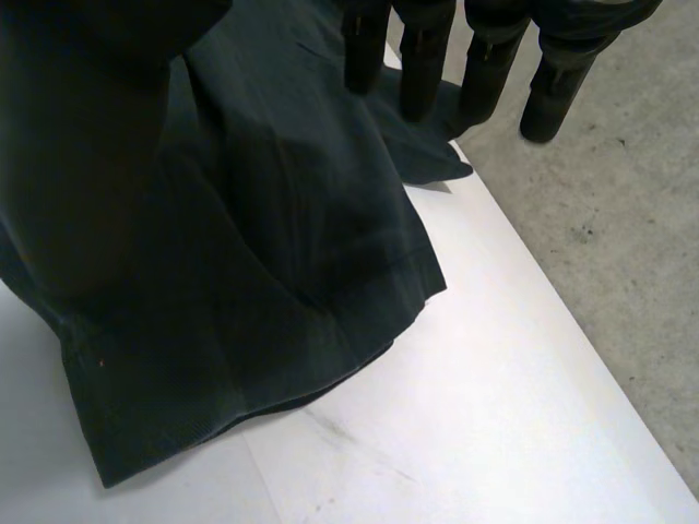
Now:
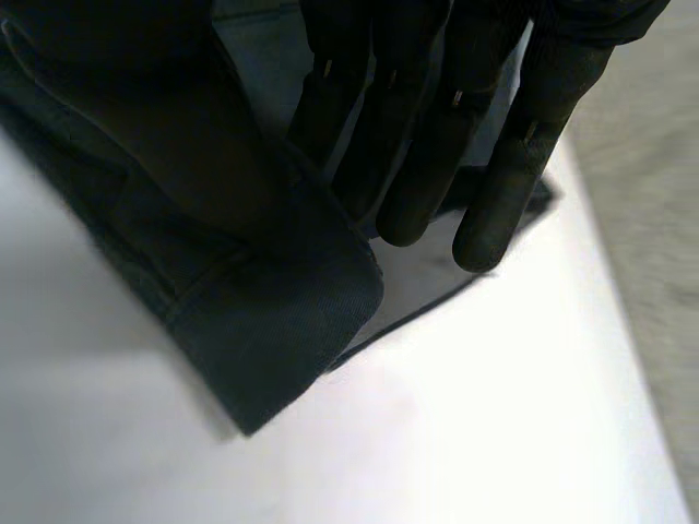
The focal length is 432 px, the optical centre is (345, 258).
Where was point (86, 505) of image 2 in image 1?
out of view
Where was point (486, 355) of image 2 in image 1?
[453, 377]
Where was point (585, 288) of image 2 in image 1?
[505, 259]
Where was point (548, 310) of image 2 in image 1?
[485, 299]
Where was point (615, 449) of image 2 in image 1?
[576, 397]
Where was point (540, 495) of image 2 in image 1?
[538, 483]
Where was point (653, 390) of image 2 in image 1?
[583, 323]
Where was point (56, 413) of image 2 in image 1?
out of view
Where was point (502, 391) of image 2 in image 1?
[478, 404]
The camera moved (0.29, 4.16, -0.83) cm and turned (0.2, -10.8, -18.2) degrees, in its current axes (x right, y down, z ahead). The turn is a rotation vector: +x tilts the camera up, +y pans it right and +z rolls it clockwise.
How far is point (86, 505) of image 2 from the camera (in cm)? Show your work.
Match in image 1: out of view, so can't triangulate
Estimated depth ≈ 12.7 cm
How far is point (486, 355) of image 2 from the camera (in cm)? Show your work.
Match in image 1: (453, 377)
Lens distortion: small
With the camera's turn undone = (453, 377) rotated by (-0.2, 10.8, 18.2) degrees = (497, 428)
Shift in y = 428 - 355 = 73 px
Pixels from centre = 428 - 258 = 170 px
Depth = (focal length * move down - pixels from centre * move ahead) / shift = (432 * 4.16 - 170 * (-0.83)) / 73 = (1797.12 - (-141.1)) / 73 = 1938.22 / 73 = 26.6 cm
